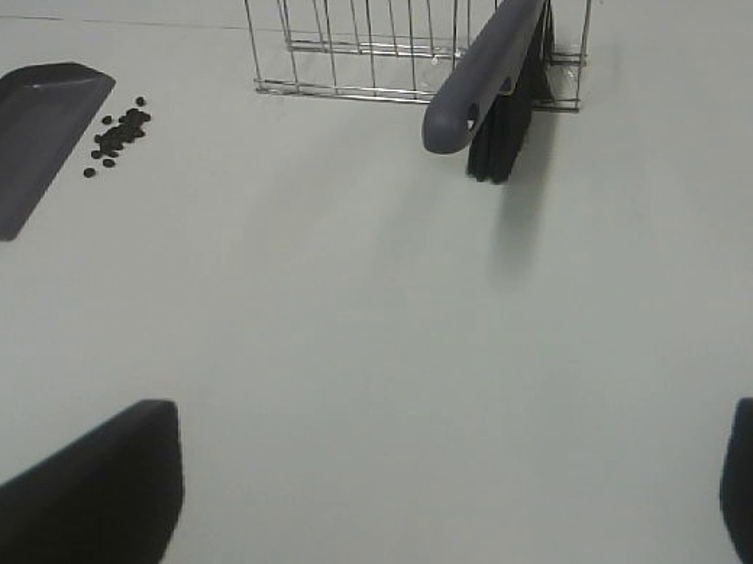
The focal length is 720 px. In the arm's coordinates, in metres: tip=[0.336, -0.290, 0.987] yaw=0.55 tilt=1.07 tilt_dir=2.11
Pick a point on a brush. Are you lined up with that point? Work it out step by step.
Brush: at (490, 61)
Where the gripper would land, going straight down: below the image
Error right in the image ≈ 0.035 m
Error up in the image ≈ 0.349 m
Image right, in the arm's axes = (cos(yaw), sin(yaw)) = (cos(0.55), sin(0.55)) = (0.853, 0.523)
Image up, in the arm's axes = (-sin(yaw), cos(yaw)) = (-0.523, 0.853)
Move = error right × image right + error up × image up = 0.035 × (0.853, 0.523) + 0.349 × (-0.523, 0.853) = (-0.153, 0.316) m
Target = tip + move = (0.336, -0.290) + (-0.153, 0.316) = (0.183, 0.026) m
Length of the move = √((-0.153)² + 0.316²) = 0.351 m
Lined up (within 0.02 m)? 0.351 ≥ 0.02, so no
